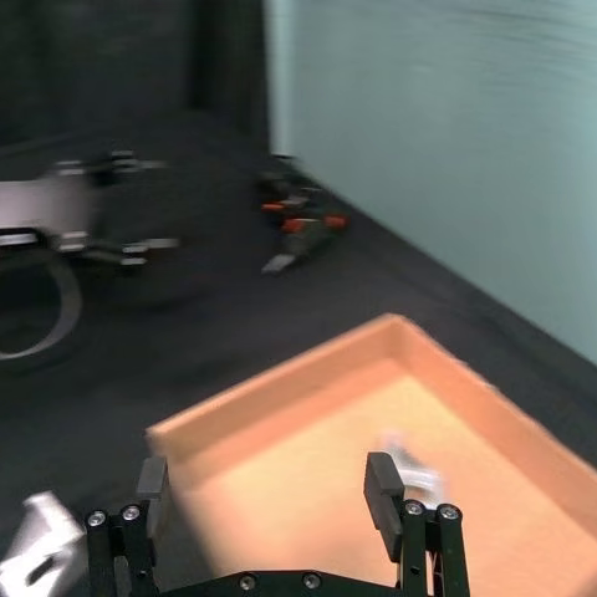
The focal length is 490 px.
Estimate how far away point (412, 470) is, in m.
0.300
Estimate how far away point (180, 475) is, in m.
0.311
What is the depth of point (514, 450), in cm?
31.0
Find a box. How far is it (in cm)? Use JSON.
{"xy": [265, 459], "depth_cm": 31.9}
